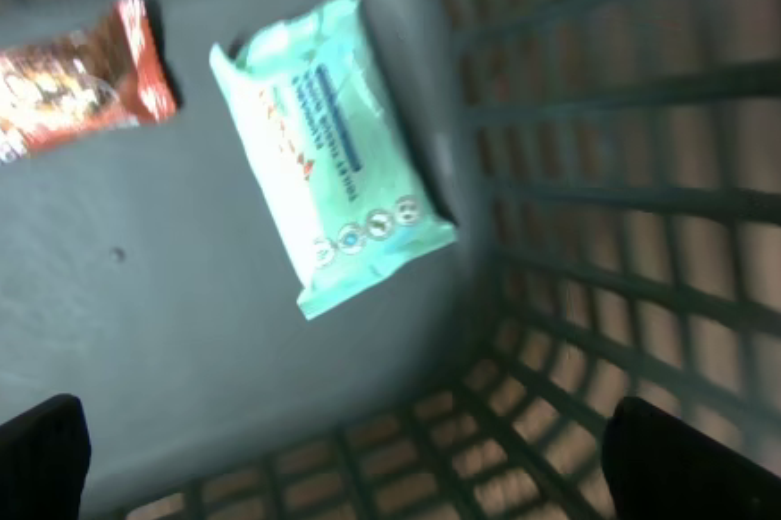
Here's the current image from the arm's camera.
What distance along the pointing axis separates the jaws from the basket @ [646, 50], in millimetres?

111 millimetres

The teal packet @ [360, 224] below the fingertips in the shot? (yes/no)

No

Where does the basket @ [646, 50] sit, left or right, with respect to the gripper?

Right

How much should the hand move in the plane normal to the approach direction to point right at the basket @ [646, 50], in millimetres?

94 millimetres to the right, 42 millimetres up

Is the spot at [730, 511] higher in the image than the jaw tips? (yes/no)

No

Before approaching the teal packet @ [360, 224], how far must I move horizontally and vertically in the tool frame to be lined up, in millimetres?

9 millimetres to the right, 46 millimetres down

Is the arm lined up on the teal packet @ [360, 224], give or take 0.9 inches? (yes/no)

No

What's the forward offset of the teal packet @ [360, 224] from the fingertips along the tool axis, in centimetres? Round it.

17 centimetres

